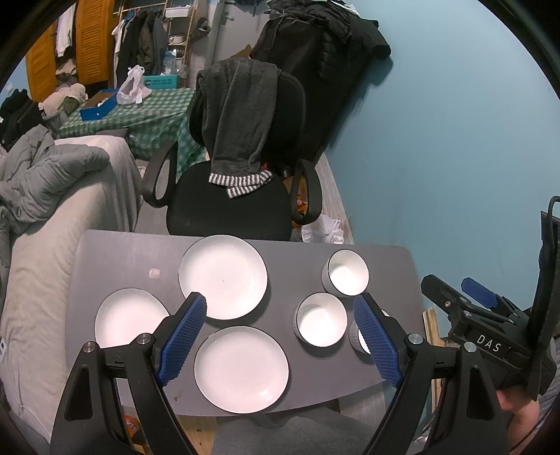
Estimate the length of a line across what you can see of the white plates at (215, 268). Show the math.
Real size ≈ 17.8 cm
Edges: (190, 246), (257, 305)
Size in pixels = √((257 - 190)² + (305 - 246)²) = 89 px
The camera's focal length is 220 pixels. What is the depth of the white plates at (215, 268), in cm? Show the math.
Depth = focal length × real size / size in pixels = 220 × 17.8 / 89 = 44.0 cm
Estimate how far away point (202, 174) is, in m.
0.830
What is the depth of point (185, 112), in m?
1.172
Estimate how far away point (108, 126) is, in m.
0.988
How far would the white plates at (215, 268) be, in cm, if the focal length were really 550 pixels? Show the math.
Depth = focal length × real size / size in pixels = 550 × 17.8 / 89 = 110.0 cm
